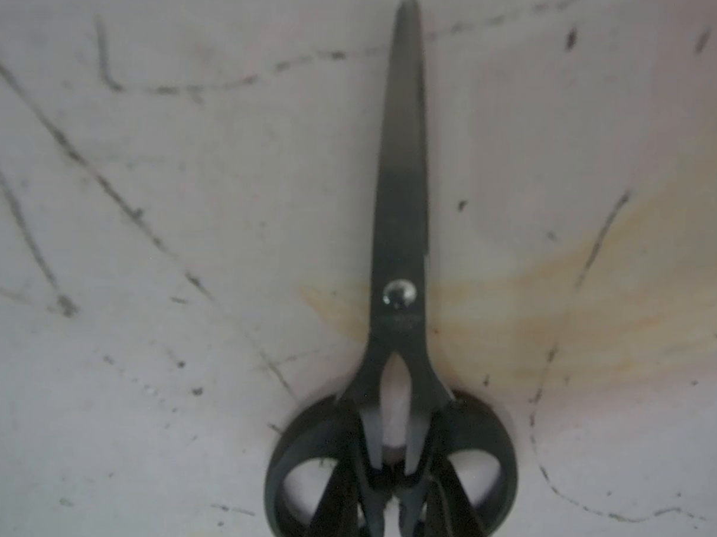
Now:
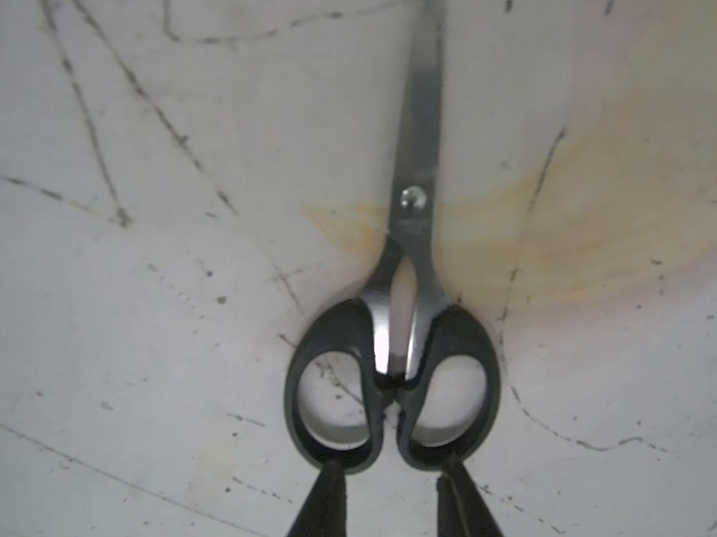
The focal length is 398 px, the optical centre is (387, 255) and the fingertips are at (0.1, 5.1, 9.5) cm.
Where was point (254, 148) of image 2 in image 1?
[229, 222]
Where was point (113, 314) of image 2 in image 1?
[65, 410]
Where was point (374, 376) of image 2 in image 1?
[367, 474]
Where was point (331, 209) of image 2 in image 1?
[331, 290]
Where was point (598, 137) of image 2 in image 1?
[670, 201]
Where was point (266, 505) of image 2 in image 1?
out of view
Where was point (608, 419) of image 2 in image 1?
[645, 493]
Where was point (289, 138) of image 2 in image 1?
[273, 211]
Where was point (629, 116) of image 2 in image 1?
[712, 176]
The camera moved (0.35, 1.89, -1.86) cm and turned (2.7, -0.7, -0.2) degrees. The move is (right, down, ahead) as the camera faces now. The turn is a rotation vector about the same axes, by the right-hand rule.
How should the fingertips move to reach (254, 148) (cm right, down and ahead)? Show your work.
In image 1: (229, 222)
Lens distortion: small
Corrected for the turn = (229, 222) rotated by (-2.7, 0.7, 0.2) degrees = (235, 240)
Parallax in y = 240 − 148 = 92 px
Pixels from centre = 240 − 255 = -15 px
Depth = (focal length × move down − pixels from centre × move ahead) ÷ parallax = (398 × 1.89 − (-15) × (-1.86)) ÷ 92 = (752.22 − 27.9) ÷ 92 = 724.32 ÷ 92 = 7.9 cm
Right of the camera = (x − centre x) × depth ÷ focal length = (254 − 387) × 7.9 ÷ 398 = -2.6 cm
Down from the camera = (y − centre y) × depth ÷ focal length = (148 − 255) × 7.9 ÷ 398 = -2.1 cm
From the fingertips = (right, down, depth) − fingertips = (-2.6, -2.1, 7.9) − (0.1, 5.1, 9.5) = (-2.7, -7.2, -1.6) cm
Between the fingers? no
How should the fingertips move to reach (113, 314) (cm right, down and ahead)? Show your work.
In image 1: (65, 410)
Lens distortion: small
Corrected for the turn = (65, 410) rotated by (-2.7, 0.7, 0.2) degrees = (66, 429)
Parallax in y = 429 − 314 = 115 px
Pixels from centre = 429 − 255 = 174 px
Depth = (focal length × move down − pixels from centre × move ahead) ÷ parallax = (398 × 1.89 − 174 × (-1.86)) ÷ 115 = (752.22 − (-323.64)) ÷ 115 = 1075.86 ÷ 115 = 9.4 cm
Right of the camera = (x − centre x) × depth ÷ focal length = (113 − 387) × 9.4 ÷ 398 = -6.5 cm
Down from the camera = (y − centre y) × depth ÷ focal length = (314 − 255) × 9.4 ÷ 398 = 1.4 cm
From the fingertips = (right, down, depth) − fingertips = (-6.5, 1.4, 9.4) − (0.1, 5.1, 9.5) = (-6.6, -3.7, -0.1) cm
Between the fingers? no
